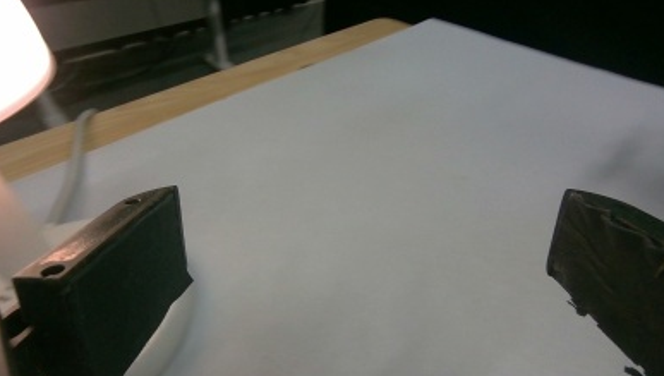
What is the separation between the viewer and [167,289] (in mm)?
84

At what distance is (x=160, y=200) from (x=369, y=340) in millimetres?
161

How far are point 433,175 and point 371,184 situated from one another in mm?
55

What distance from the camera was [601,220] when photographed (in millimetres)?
71

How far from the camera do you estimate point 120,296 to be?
0.226 ft

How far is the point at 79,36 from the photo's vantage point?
5.474ft

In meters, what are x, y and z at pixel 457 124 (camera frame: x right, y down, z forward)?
(0.127, -0.065, 0.378)

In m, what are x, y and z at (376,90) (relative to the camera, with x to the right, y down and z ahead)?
(0.051, -0.111, 0.424)

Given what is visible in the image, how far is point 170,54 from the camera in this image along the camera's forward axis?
6.464ft

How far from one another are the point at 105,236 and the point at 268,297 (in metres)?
0.17

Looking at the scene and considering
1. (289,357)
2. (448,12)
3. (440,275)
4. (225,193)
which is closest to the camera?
(289,357)

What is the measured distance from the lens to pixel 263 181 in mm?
302

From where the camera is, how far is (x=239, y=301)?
22.2 cm

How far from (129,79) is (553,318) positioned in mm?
1960

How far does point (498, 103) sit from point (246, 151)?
0.28m

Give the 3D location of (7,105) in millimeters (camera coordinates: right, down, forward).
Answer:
(-91, -23, 103)

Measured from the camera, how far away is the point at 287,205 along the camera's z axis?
283mm

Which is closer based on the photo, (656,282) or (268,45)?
(656,282)

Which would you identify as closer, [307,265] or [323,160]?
[307,265]

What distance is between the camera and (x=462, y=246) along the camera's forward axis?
0.26 metres

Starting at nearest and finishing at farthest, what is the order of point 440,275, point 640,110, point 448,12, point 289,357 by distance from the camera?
point 289,357 < point 440,275 < point 640,110 < point 448,12

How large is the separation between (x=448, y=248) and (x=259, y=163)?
167 millimetres

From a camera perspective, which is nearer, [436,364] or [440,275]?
[436,364]
